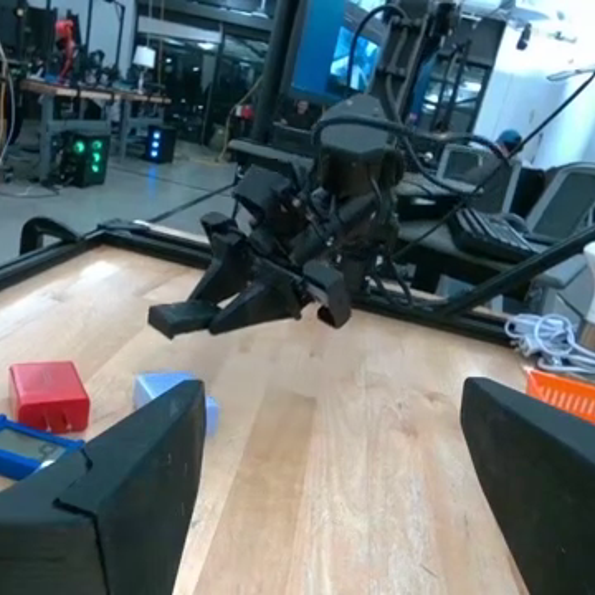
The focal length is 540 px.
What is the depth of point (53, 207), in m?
3.815
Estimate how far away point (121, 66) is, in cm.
451.1
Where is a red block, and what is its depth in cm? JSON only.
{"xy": [48, 394], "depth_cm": 36.6}
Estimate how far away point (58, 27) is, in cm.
383.2
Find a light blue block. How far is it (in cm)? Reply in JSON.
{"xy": [154, 379], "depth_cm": 41.4}
